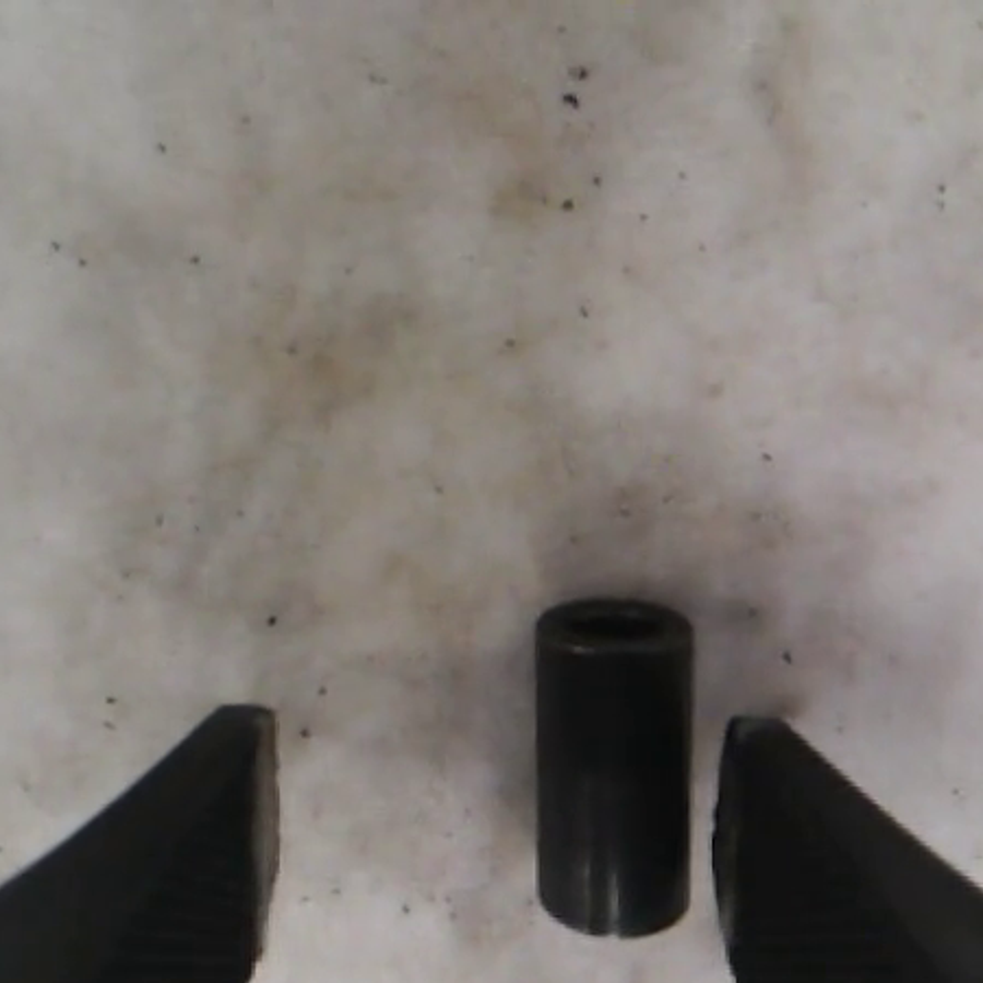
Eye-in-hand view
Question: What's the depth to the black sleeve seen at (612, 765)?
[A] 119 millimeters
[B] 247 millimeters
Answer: [A] 119 millimeters

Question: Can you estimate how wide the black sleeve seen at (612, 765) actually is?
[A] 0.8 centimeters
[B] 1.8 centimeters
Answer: [B] 1.8 centimeters

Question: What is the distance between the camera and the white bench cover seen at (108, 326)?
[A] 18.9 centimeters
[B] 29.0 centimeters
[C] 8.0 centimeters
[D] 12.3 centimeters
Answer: [D] 12.3 centimeters

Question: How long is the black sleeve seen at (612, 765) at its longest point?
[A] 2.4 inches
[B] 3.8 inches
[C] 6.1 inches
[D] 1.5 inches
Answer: [D] 1.5 inches

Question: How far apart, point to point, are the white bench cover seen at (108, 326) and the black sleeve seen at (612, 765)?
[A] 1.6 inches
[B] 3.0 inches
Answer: [B] 3.0 inches

